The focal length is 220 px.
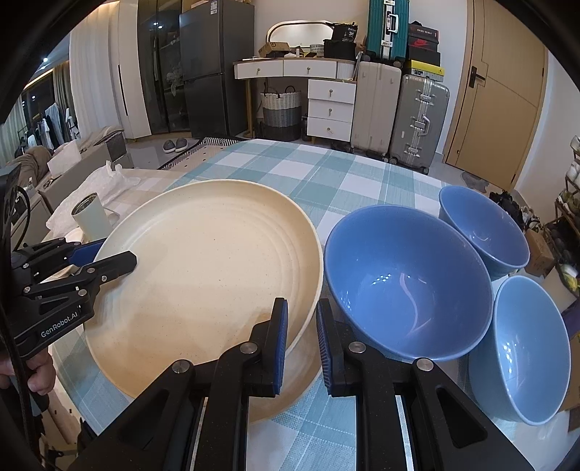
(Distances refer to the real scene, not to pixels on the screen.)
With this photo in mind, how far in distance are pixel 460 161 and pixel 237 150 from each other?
238.3 centimetres

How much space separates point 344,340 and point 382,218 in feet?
0.666

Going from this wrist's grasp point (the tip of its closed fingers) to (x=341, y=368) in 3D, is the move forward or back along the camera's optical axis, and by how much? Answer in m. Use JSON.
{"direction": "back", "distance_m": 0.062}

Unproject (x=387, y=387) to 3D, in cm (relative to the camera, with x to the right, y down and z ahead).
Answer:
(2.6, 4.1, 5.3)

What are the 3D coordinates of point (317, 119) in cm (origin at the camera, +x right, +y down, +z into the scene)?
(15.0, -113.0, 168.8)

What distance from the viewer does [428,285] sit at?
0.258 metres

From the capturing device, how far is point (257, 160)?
544 millimetres

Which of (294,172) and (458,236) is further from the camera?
(294,172)

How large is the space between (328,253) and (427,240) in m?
0.145

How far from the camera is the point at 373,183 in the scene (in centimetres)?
47.1

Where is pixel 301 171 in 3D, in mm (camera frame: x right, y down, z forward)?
(4, -184, 499)

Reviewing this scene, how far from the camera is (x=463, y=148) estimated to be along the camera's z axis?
1705 mm

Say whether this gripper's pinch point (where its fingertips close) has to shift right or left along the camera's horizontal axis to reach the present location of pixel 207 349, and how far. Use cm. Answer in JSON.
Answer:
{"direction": "left", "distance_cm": 6.7}

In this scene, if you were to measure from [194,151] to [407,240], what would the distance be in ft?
7.395

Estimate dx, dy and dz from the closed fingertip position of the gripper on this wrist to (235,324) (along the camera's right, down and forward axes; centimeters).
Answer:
(-4.8, 1.7, 2.3)

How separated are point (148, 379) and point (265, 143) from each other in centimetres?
66.7

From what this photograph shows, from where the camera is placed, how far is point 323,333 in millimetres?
87

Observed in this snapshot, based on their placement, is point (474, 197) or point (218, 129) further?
point (218, 129)

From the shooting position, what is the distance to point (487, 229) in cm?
30.8

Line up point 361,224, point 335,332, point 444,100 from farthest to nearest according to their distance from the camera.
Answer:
point 444,100 > point 361,224 > point 335,332

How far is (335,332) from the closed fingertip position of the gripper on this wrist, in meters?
0.045

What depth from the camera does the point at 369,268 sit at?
267mm

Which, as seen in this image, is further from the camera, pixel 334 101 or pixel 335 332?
pixel 334 101

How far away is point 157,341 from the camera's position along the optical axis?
13.3 centimetres

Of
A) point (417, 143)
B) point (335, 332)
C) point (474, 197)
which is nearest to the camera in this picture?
point (335, 332)

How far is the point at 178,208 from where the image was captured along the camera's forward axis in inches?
7.31

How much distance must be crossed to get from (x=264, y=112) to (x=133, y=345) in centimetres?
215.7
